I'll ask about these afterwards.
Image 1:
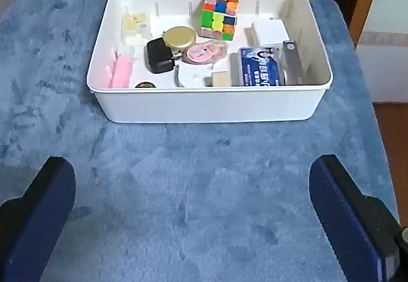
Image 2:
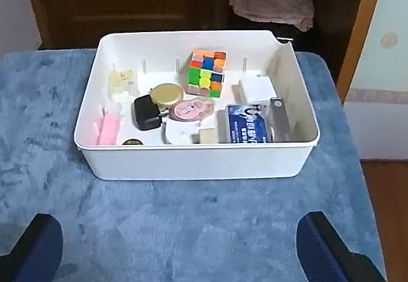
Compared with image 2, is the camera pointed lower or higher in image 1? Lower
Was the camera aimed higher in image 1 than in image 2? No
